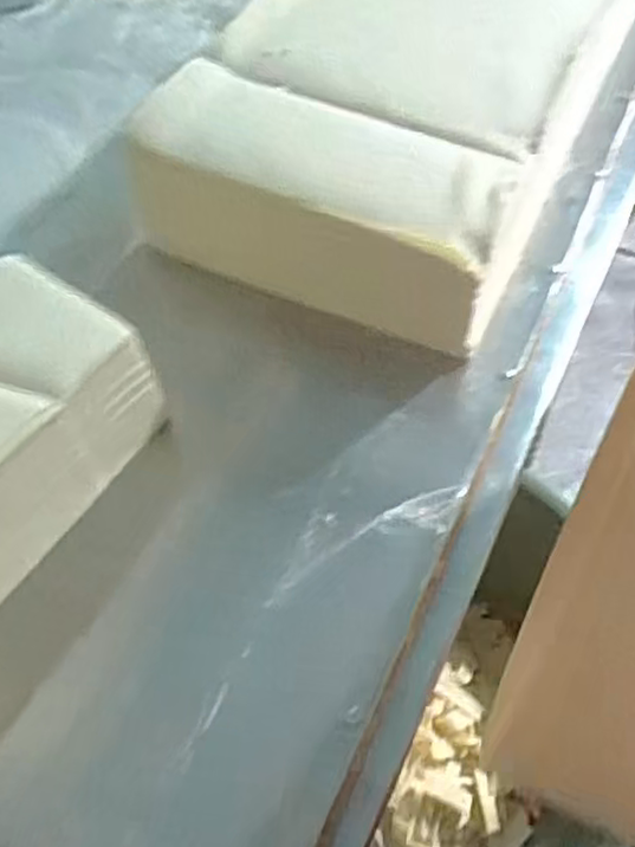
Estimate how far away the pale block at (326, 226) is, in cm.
57.3
